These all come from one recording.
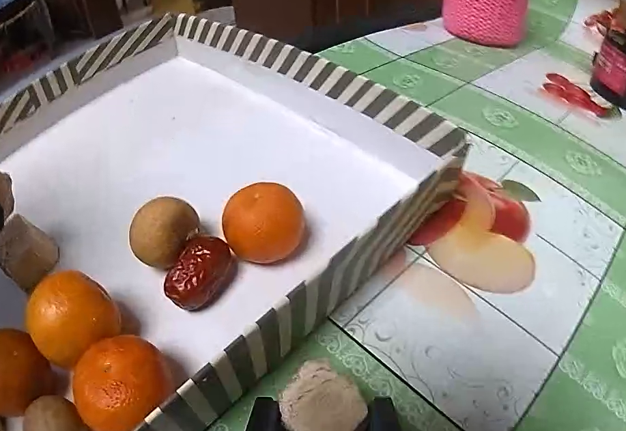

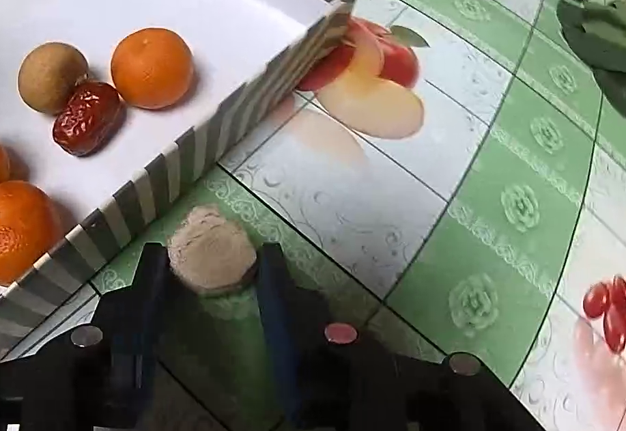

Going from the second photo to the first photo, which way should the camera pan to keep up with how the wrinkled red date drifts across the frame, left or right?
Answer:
right
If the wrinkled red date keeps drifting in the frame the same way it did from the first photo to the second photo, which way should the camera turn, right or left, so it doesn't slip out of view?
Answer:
left
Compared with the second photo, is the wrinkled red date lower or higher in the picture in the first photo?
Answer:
lower
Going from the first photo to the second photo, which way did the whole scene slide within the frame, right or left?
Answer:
left
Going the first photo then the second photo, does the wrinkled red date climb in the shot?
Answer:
yes
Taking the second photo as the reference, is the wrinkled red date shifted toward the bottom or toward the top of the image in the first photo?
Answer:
toward the bottom
